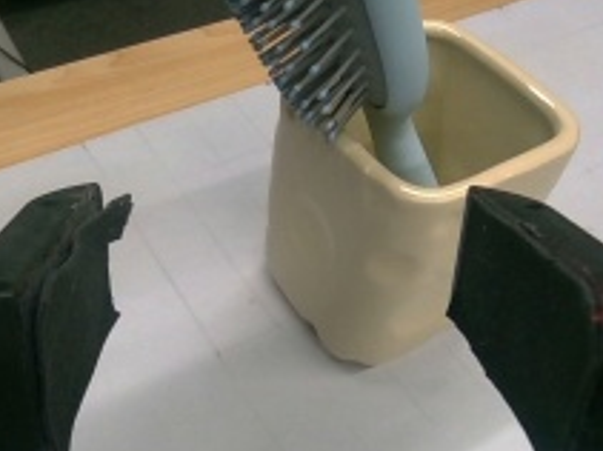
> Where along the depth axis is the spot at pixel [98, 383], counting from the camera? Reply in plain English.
Judging by eye, the spot at pixel [98, 383] is 9.6 in from the camera.
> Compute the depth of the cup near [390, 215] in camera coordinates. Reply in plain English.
The range from the camera to the cup near [390, 215] is 7.5 in.
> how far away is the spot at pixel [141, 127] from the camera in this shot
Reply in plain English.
The z-distance from the camera to the spot at pixel [141, 127] is 13.8 in.
